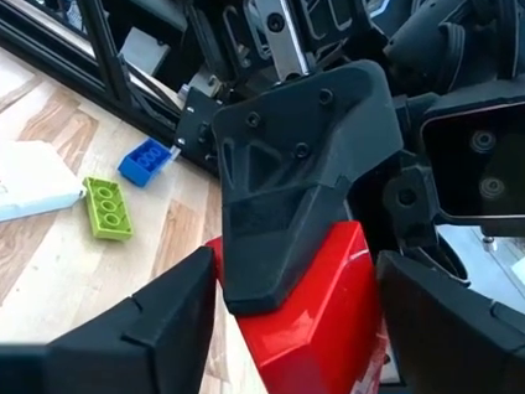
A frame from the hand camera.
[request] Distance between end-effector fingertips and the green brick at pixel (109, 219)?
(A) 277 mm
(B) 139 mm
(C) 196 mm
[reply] (A) 277 mm
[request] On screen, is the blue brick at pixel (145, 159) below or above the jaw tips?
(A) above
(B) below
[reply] (A) above
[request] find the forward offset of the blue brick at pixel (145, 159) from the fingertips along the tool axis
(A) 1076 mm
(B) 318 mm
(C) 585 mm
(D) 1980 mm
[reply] (B) 318 mm
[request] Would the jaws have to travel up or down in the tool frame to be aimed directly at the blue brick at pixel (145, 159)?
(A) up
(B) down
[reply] (B) down
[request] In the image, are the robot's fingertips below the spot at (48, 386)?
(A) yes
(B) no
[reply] (B) no
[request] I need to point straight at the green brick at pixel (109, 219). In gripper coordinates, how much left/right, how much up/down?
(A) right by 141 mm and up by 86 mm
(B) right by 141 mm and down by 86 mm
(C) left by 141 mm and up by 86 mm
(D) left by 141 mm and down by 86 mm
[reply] (D) left by 141 mm and down by 86 mm
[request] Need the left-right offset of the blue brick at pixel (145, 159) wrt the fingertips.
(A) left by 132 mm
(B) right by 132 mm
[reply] (A) left by 132 mm
